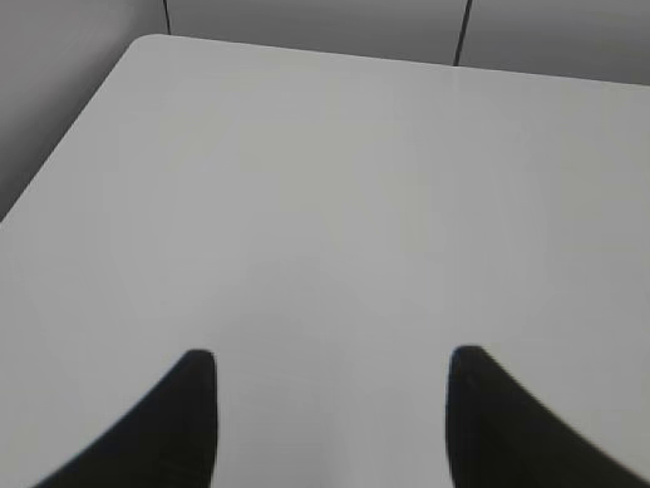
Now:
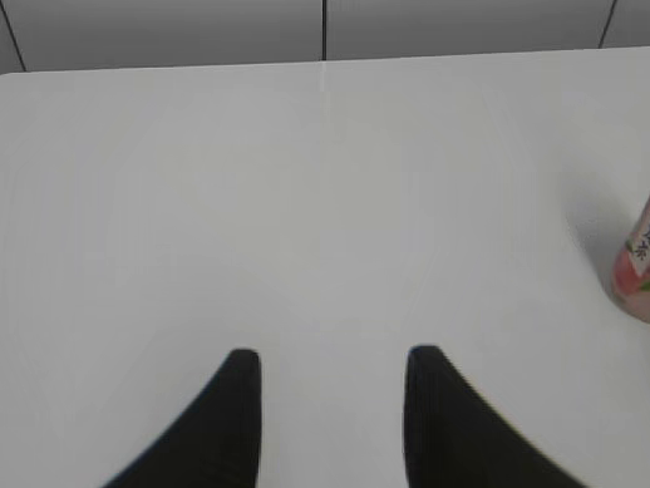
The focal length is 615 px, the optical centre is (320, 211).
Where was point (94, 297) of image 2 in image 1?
[207, 260]
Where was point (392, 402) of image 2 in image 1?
hidden
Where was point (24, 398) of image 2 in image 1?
[133, 342]
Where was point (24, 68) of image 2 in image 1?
[167, 31]
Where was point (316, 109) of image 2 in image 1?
[443, 113]
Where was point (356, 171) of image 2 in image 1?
[476, 181]
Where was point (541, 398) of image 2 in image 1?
[644, 453]
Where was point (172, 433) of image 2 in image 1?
on the gripper
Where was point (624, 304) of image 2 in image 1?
out of view
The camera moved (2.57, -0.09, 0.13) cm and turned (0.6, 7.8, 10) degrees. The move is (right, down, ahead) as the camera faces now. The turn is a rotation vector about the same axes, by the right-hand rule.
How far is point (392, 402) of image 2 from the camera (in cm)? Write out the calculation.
Match in image 1: hidden, so can't triangulate
Depth by eye ≈ 40.8 cm
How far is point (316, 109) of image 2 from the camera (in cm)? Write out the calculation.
Match in image 1: (443, 113)
Lens distortion: small
Corrected for the turn = (443, 113) rotated by (-0.6, -7.8, -10) degrees = (340, 109)
Shift in x = 340 - 316 = 24 px
Pixels from centre = 340 - 320 = 20 px
Depth = (focal length × move right - pixels from centre × move ahead) / shift = (615 × 2.57 - 20 × 0.13) / 24 = (1580.55 - 2.6) / 24 = 1577.95 / 24 = 65.7 cm
